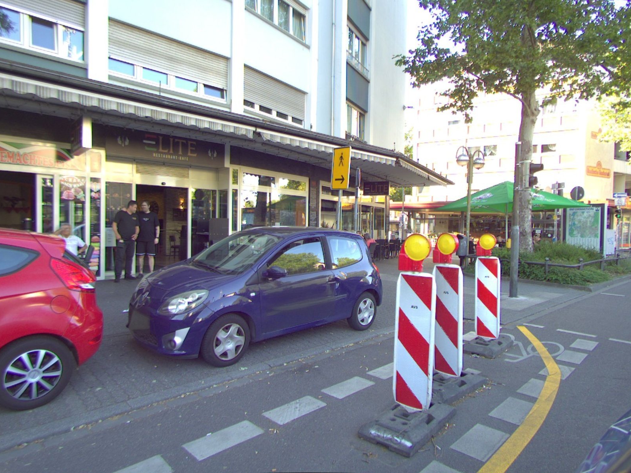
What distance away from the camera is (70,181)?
8178 millimetres

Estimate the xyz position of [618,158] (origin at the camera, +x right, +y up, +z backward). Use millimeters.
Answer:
(24091, 6011, -31552)

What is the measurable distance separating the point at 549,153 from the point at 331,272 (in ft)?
102

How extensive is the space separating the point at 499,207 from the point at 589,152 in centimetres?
1893

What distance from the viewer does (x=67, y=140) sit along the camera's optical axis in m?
8.11

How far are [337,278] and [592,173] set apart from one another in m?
32.0

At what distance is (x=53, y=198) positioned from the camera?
795 cm

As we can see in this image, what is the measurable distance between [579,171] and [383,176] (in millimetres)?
20066

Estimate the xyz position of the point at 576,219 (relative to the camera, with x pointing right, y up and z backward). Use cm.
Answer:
(1040, 64, -1577)

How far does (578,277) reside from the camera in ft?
34.0

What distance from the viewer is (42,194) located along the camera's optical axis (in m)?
7.92

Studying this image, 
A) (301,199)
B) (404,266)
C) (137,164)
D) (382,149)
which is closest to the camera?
(404,266)

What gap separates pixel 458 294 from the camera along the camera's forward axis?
892cm

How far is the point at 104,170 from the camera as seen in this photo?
8.71 metres

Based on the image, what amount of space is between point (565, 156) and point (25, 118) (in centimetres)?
3311

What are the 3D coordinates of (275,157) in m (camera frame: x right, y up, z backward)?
(-1.24, 2.39, -12.18)

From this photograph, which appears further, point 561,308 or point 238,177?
point 238,177

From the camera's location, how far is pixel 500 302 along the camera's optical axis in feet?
26.2

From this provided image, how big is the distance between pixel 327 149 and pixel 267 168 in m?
2.41

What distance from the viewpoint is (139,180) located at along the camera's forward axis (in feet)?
32.3

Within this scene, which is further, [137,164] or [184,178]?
[184,178]

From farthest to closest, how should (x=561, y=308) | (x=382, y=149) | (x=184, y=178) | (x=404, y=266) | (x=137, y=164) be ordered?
(x=382, y=149), (x=184, y=178), (x=137, y=164), (x=561, y=308), (x=404, y=266)

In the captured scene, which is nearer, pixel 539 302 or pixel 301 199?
pixel 539 302
